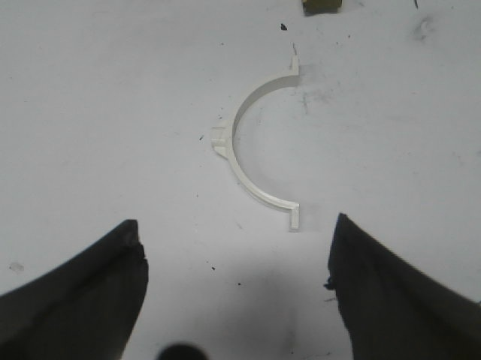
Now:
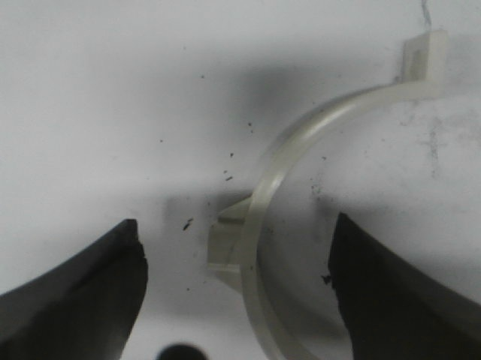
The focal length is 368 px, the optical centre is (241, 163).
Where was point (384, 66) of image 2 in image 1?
[282, 74]
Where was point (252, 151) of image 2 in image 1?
[230, 107]
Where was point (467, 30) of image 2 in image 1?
[313, 61]
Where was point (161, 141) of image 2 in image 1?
[190, 105]
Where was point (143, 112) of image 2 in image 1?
[183, 94]
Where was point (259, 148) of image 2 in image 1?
[233, 106]
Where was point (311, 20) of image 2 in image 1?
[252, 59]
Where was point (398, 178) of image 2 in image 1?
[292, 115]
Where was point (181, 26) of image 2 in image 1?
[201, 62]
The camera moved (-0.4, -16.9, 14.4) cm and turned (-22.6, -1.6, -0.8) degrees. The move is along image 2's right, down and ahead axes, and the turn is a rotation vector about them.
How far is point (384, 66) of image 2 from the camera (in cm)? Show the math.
Match in image 1: (282, 74)
Lens distortion: small
Without the rotation = (282, 74) rotated by (22.6, 1.6, 0.8) degrees = (305, -106)
Disparity in y = -106 - 66 = -172 px
Pixels from centre = -106 - 163 = -269 px
Depth = (focal length × move down - pixels from centre × move ahead) / disparity = (368 × (-16.9) - (-269) × 14.4) / (-172) = (-6219.2 - (-3873.6)) / (-172) = -2345.6 / (-172) = 13.6 cm
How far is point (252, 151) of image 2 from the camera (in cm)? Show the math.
Match in image 1: (230, 107)
Lens distortion: small
Without the rotation = (230, 107) rotated by (22.6, 1.6, 0.8) degrees = (242, -60)
Disparity in y = -60 - 151 = -211 px
Pixels from centre = -60 - 163 = -223 px
Depth = (focal length × move down - pixels from centre × move ahead) / disparity = (368 × (-16.9) - (-223) × 14.4) / (-211) = (-6219.2 - (-3211.2)) / (-211) = -3008 / (-211) = 14.3 cm
